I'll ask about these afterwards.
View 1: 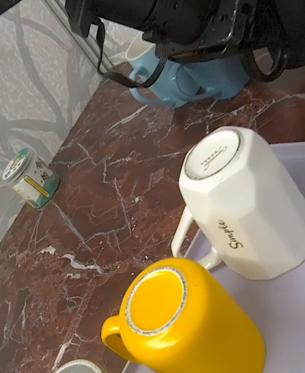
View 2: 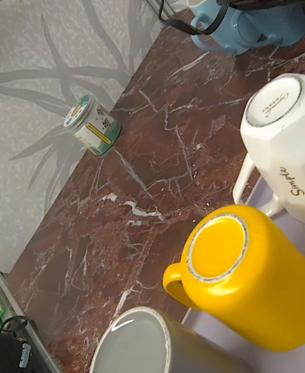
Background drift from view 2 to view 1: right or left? left
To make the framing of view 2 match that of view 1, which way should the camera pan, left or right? right
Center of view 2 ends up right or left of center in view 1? left
